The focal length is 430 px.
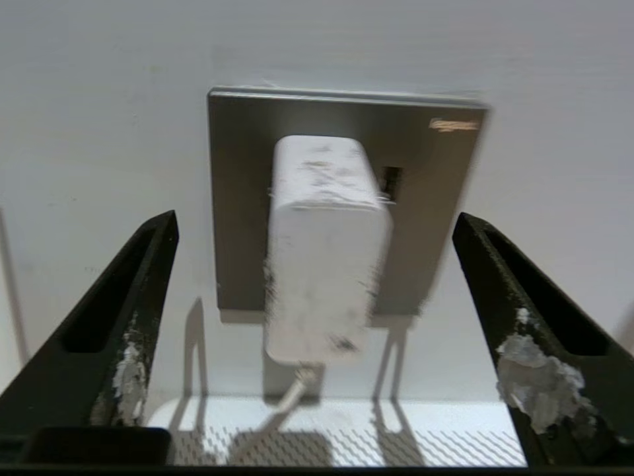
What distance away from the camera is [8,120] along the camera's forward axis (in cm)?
13.7

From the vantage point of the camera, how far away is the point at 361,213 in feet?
0.34

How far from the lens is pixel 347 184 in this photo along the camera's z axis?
110 millimetres

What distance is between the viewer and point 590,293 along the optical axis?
0.19 metres

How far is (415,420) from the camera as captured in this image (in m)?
0.23

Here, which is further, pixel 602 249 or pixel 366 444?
pixel 366 444

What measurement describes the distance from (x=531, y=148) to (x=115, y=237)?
15.6cm

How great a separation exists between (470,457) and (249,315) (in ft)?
0.42

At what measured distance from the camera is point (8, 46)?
12.6cm

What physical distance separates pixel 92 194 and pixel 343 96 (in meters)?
0.10

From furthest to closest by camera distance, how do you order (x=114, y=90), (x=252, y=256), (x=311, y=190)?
1. (x=252, y=256)
2. (x=114, y=90)
3. (x=311, y=190)

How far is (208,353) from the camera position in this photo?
0.20 meters

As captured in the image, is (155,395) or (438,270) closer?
(438,270)

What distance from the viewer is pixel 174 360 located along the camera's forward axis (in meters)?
0.20

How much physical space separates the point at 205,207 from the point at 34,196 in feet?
0.21

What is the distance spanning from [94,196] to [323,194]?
0.319 feet

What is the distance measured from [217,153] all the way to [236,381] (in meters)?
0.12

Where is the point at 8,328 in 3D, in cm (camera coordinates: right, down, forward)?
(-8.1, 2.4, 10.5)

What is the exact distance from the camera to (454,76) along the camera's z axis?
139 mm

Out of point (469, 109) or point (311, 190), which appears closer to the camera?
point (311, 190)

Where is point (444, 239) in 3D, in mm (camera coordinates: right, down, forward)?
(46, 1, 162)

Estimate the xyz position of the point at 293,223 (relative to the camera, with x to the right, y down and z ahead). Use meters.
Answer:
(-0.006, -0.004, 0.103)

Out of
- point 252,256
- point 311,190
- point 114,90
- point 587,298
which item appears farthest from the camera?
point 587,298
